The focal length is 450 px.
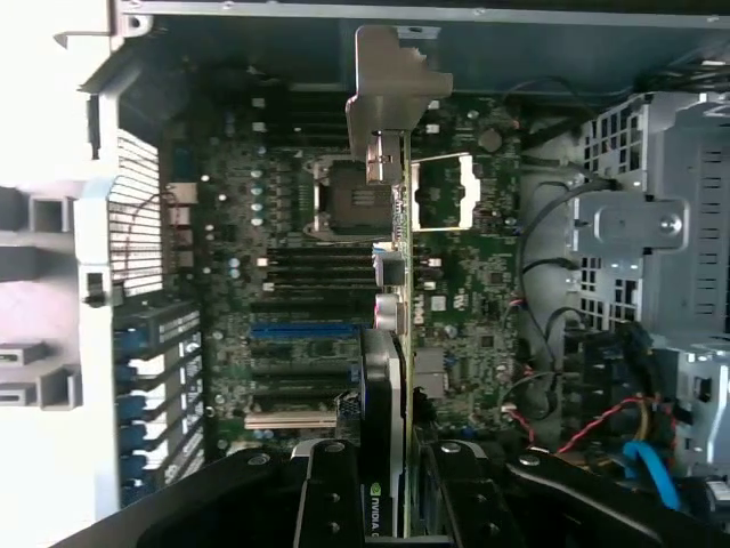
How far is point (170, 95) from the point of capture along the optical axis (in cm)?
31.7

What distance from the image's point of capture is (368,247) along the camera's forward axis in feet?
1.311

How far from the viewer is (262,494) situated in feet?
0.305

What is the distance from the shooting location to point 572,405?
14.08 inches

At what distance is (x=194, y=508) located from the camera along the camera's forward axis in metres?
0.080

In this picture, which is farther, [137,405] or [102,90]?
[137,405]

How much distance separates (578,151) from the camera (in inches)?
16.63

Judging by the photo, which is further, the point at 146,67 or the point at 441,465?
the point at 146,67

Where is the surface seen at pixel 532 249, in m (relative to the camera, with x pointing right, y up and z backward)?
(0.157, 0.028, -0.419)

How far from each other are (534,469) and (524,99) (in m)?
0.381

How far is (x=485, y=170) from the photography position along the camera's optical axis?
403 millimetres

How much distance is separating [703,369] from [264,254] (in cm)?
35.9

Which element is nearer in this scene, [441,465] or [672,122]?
[441,465]

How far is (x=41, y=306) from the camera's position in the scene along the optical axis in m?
0.404

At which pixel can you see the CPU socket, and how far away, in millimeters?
[342, 200], 396 millimeters

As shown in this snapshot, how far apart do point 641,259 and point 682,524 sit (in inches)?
12.02

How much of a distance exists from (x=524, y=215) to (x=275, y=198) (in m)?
0.226

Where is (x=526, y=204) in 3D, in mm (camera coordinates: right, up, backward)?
(150, 69, -414)

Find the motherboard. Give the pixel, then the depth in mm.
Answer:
[285, 228], 391 mm

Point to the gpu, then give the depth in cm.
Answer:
(386, 377), 13.2 cm

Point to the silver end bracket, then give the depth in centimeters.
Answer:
[394, 91], 11.7 centimeters
